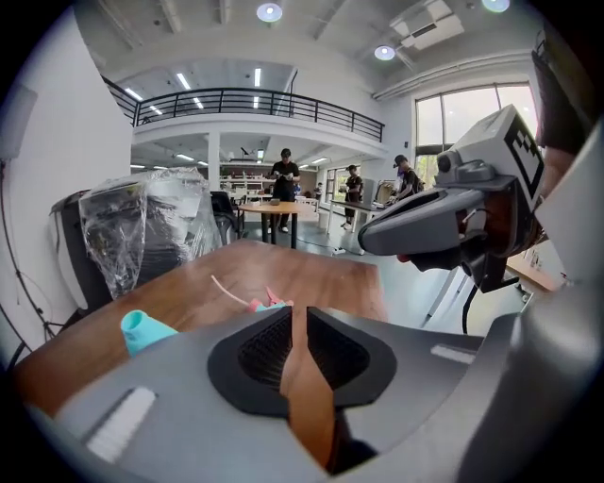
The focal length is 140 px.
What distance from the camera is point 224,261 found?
1.409ft

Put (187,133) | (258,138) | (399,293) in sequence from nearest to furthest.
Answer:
1. (399,293)
2. (187,133)
3. (258,138)

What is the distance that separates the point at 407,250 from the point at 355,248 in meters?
2.49

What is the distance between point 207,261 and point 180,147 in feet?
17.01

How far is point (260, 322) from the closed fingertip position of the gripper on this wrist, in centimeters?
4.5

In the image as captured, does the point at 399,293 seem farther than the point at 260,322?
Yes

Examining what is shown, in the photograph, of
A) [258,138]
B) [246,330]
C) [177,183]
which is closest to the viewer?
[246,330]

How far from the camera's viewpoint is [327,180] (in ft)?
15.68

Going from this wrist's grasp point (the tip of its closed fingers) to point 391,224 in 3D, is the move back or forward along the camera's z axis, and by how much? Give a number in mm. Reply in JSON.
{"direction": "back", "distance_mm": 21}

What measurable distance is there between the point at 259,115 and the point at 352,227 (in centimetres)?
352.3

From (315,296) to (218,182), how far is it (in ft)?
11.90

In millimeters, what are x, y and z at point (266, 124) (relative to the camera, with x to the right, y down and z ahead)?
(-834, -2739, 2849)

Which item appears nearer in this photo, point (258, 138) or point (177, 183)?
point (177, 183)

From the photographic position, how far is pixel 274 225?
209.9 cm

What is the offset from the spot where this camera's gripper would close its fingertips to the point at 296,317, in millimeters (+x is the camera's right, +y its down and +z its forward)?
(-17, 103, 147)

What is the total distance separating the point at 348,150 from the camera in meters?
4.03

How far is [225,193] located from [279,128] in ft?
9.22

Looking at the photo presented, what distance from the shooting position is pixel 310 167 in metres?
4.92

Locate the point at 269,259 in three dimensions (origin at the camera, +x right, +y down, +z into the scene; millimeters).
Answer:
(-107, 75, 469)

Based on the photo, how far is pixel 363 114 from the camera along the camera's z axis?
347.1 centimetres

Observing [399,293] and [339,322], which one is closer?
[339,322]

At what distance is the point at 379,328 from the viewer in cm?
6.3

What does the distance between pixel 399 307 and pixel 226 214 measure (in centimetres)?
189.4

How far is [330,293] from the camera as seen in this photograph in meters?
0.33

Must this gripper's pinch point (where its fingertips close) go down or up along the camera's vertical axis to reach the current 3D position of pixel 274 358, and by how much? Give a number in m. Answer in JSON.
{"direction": "down", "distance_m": 0.033}

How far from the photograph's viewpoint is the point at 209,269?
1.242 feet

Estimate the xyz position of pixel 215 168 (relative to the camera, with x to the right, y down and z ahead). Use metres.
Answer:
(-2.005, -1.626, 2.859)
